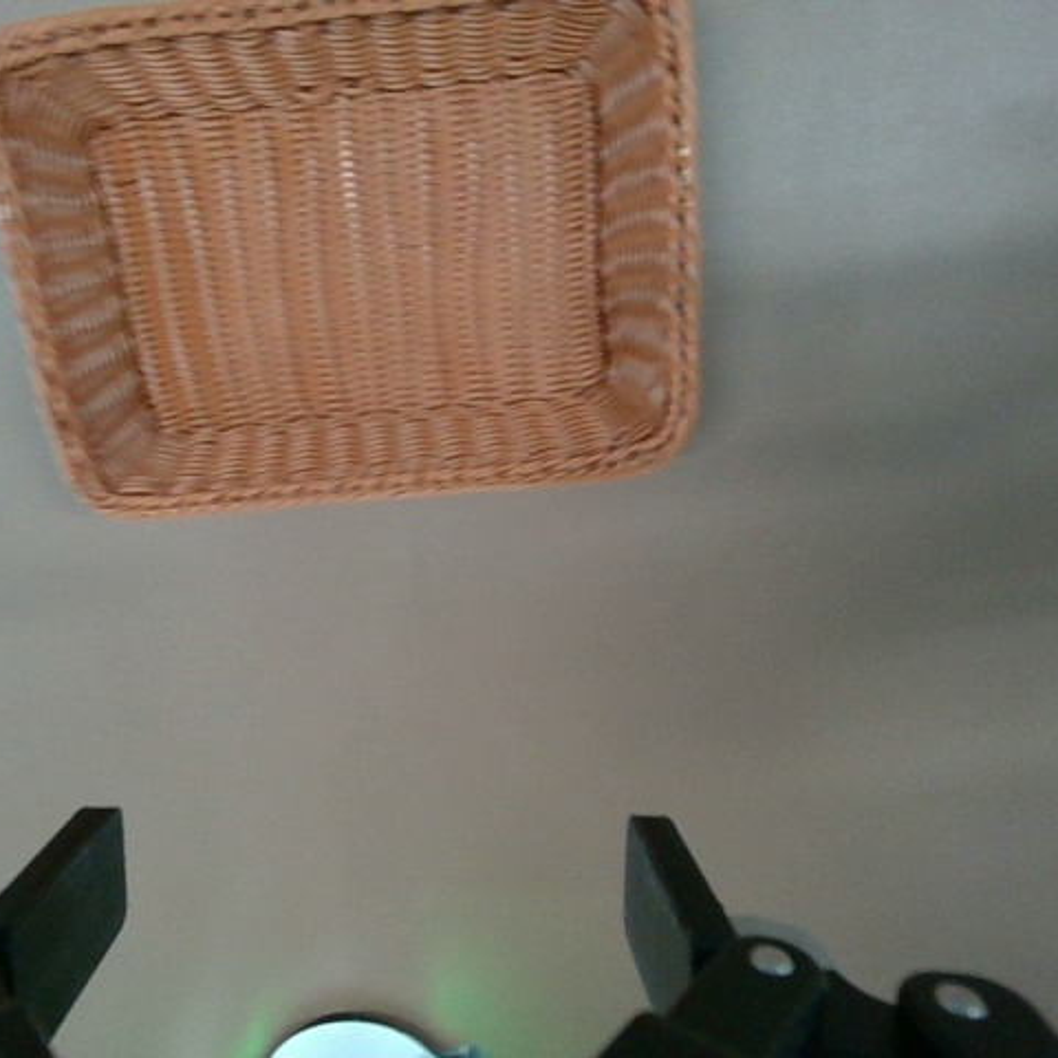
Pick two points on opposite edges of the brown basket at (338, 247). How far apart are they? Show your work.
Actual size ≈ 34.2 cm
Edges: (11, 272), (694, 216)
Size in pixels = √((694 − 11)² + (272 − 216)²) = 685 px
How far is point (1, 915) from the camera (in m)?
0.12
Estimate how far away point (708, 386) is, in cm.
50.6
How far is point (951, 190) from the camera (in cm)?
47.0
